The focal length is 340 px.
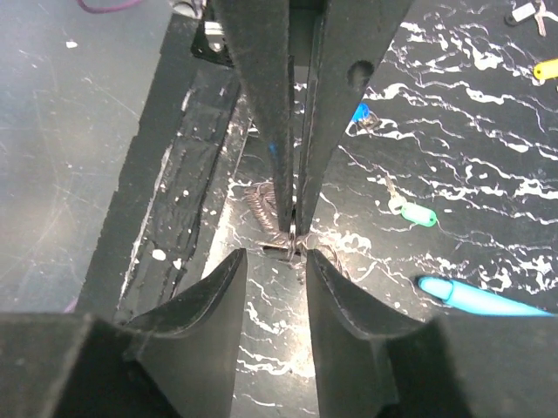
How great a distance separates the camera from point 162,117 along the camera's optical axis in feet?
1.558

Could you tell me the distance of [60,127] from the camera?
0.476 m

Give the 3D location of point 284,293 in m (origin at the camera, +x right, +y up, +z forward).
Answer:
(0.007, -0.106, 0.451)

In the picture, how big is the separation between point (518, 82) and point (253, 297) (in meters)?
0.472

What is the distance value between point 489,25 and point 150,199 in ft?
1.757

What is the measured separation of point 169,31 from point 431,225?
0.455 metres

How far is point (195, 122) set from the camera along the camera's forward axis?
476 mm

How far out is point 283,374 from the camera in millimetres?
439

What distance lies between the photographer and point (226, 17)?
0.090 meters

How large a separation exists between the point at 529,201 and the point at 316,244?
0.968ft

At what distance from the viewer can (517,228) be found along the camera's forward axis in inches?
17.87

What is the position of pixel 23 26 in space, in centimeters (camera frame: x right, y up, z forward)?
(-37.1, 27.0, 49.1)

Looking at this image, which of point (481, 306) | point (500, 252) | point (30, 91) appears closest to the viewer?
point (481, 306)

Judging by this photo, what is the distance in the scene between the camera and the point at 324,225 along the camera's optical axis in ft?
1.502

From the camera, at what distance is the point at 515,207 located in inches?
17.97

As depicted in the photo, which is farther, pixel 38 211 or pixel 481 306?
pixel 38 211

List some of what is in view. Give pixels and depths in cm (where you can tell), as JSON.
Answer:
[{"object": "yellow key", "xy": [546, 68]}, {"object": "pinched ring", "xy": [292, 242]}, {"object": "cream key", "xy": [524, 11]}, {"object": "green key", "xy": [417, 214], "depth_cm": 45.2}, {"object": "blue key", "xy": [360, 112]}]

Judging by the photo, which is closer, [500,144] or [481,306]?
[481,306]
